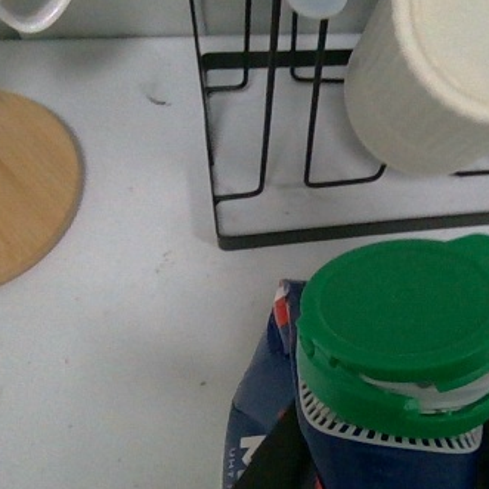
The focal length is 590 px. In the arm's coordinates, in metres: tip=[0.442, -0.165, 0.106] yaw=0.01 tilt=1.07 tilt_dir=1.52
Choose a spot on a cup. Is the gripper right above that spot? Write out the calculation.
Cup: at (483, 43)
Spot straight below the gripper: (382, 392)
Error right in the image ~ 0.040 m
Error up in the image ~ 0.123 m
Image right, in the arm's axes = (cos(yaw), sin(yaw)) = (cos(0.01), sin(0.01)) = (1.000, 0.010)
Image up, in the arm's axes = (-sin(yaw), cos(yaw)) = (-0.010, 1.000)
Move = error right * image right + error up * image up = 0.040 * (1.000, 0.010) + 0.123 * (-0.010, 1.000) = (0.039, 0.123) m
Target = tip + move = (0.442, -0.165) + (0.039, 0.123) = (0.481, -0.042) m
Length of the move = sqrt(0.039**2 + 0.123**2) = 0.129 m
Lined up (within 0.02 m)? 0.129 >= 0.02, so no
